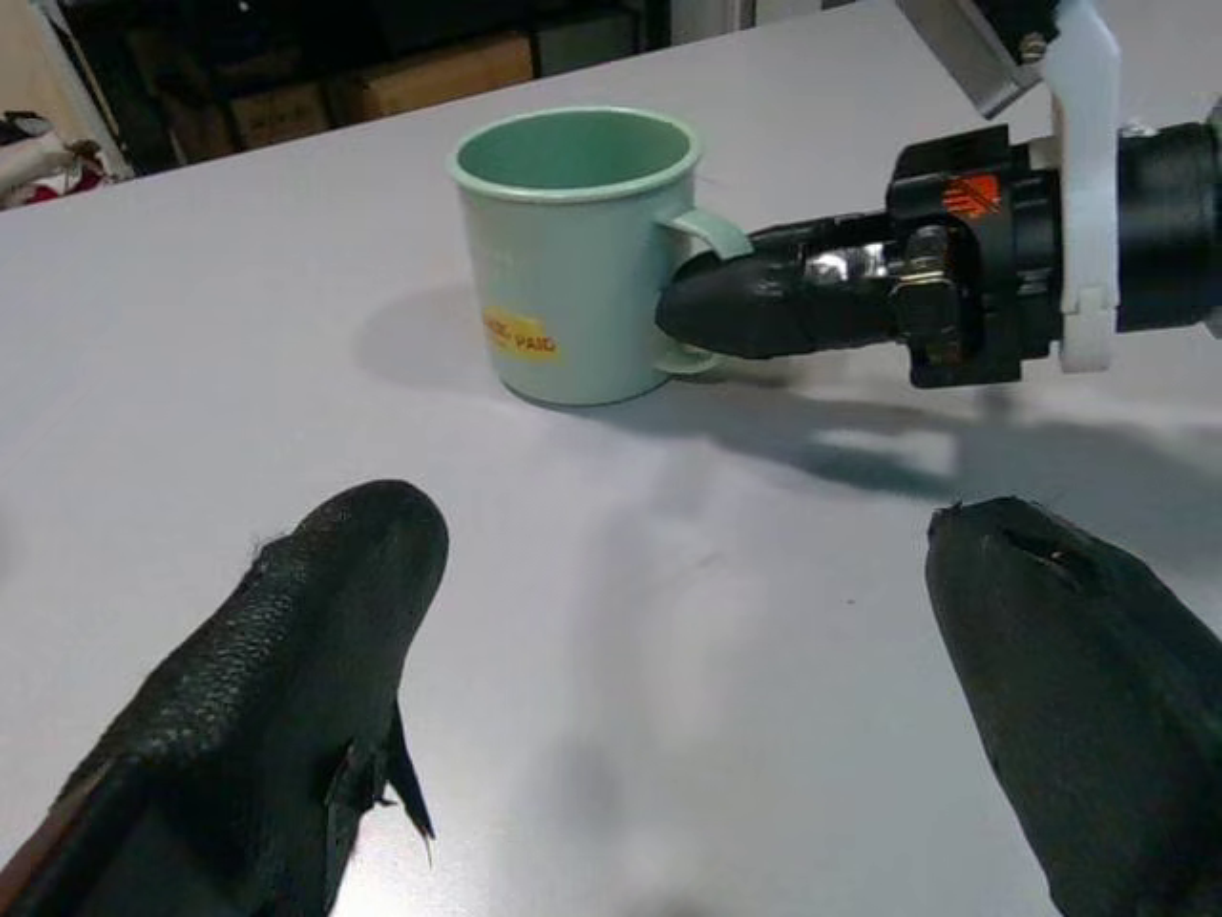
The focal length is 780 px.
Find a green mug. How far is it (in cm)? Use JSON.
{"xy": [583, 218], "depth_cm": 23.5}
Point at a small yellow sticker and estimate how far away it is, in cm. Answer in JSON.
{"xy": [520, 335], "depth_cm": 26.9}
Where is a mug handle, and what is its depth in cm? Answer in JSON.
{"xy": [715, 230], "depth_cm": 24.1}
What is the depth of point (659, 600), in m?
0.212
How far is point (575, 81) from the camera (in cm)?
60.8
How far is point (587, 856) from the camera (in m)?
0.164
